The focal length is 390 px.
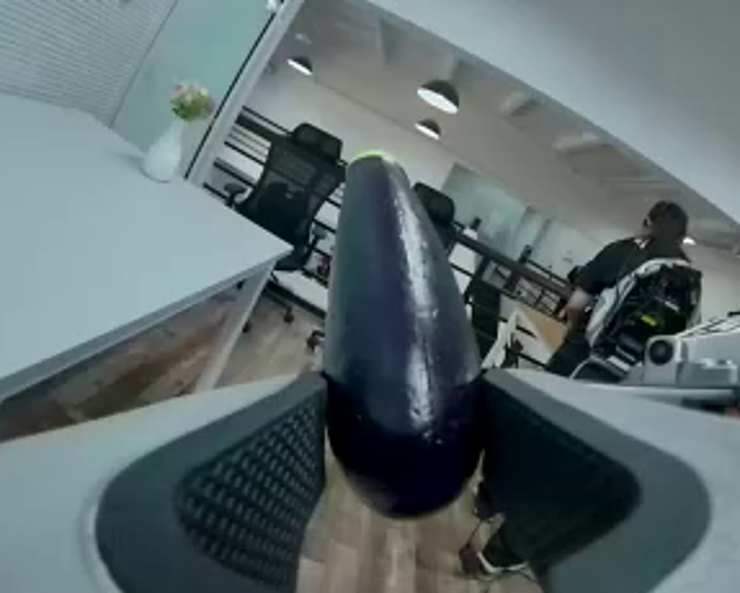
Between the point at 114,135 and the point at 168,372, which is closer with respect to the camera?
the point at 114,135

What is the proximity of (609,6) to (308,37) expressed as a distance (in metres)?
3.716

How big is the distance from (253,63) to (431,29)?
1.322m

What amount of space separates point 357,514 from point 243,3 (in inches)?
105.81

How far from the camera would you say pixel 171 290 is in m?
0.678

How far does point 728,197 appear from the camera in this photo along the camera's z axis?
2412 millimetres

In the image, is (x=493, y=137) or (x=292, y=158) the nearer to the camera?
(x=292, y=158)

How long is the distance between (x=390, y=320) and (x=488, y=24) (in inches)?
119.20

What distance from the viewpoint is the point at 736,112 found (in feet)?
7.245

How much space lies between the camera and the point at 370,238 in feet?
0.382

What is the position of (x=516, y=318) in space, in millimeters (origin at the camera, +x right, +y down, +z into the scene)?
(1028, 185, 2691)

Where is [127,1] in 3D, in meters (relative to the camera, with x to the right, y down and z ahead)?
(-1.024, -1.094, 1.140)

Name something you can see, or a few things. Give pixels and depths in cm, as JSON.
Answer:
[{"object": "eggplant", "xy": [398, 323], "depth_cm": 10.7}]

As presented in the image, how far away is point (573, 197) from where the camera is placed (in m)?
4.536

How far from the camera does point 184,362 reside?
1.790 metres

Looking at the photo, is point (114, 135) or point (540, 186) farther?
point (540, 186)

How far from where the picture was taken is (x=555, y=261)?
187.38 inches

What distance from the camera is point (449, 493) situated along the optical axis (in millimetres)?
105
